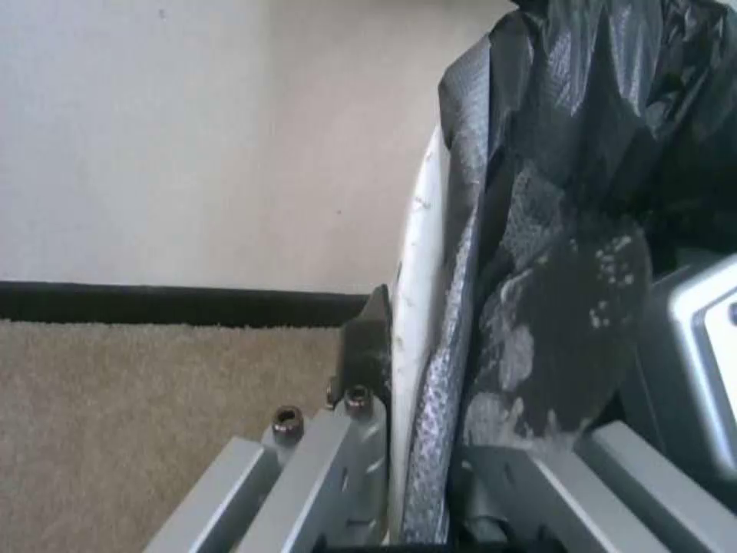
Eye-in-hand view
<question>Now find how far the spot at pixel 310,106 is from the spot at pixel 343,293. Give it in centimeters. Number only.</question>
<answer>23.6</answer>
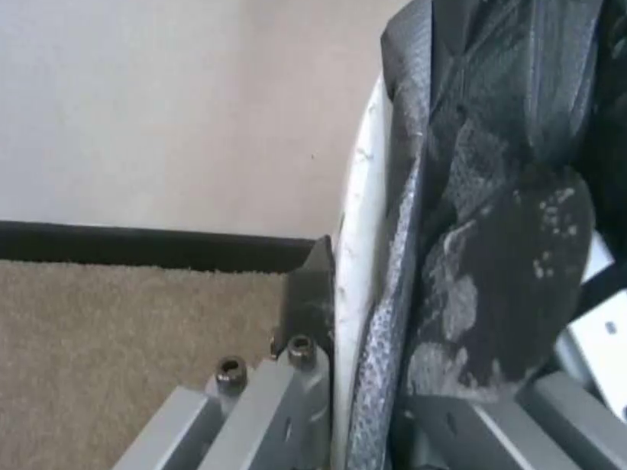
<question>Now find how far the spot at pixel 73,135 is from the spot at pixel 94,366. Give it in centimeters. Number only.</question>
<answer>21.5</answer>
